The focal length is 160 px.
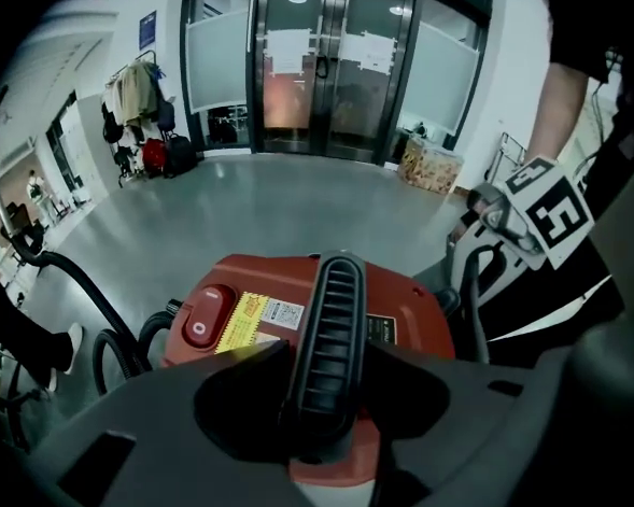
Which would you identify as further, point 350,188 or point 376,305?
point 350,188

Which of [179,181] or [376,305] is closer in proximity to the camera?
[376,305]

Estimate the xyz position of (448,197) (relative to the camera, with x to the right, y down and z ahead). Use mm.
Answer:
(1500, -656, 1513)

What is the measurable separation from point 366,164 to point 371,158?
110mm

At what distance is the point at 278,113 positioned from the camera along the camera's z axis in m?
1.603

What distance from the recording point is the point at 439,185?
1.417 meters

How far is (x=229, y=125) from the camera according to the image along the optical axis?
1717 millimetres

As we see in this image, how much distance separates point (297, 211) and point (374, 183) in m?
0.889

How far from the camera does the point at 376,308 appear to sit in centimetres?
13.4

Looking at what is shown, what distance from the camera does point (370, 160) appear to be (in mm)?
1880

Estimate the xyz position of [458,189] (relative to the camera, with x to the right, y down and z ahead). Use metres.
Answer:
(1.763, -0.816, 1.586)

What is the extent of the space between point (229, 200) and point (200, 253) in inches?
20.42

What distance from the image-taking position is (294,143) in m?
1.864

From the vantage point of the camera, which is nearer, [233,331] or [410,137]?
[233,331]

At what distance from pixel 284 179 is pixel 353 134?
113.2 cm

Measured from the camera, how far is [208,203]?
1.037 m

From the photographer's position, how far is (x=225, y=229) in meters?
0.855

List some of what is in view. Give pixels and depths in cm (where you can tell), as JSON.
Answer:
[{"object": "yellow label", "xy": [247, 319], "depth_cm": 11.8}, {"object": "red rocker switch", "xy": [208, 314], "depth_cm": 11.4}, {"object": "black ribbed carry handle", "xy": [334, 337]}]
